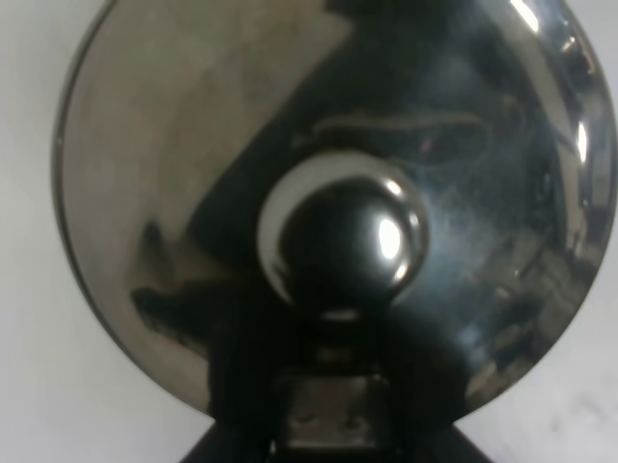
Query: Distance of the surface at <172, 435> from the lens in mm?
Result: 262
Query: Measure the surface at <15, 286> to the surface at <71, 388>, straight line. In mm, please.
Result: 52
Query: Calculate the distance from the surface at <172, 435> to the surface at <518, 416>. In mm, please.
Result: 148
Query: The surface at <58, 295> to the surface at <75, 16>, how far in mm?
Result: 121
Query: What depth would a depth sensor at the camera report for the surface at <71, 388> in mm?
Result: 267
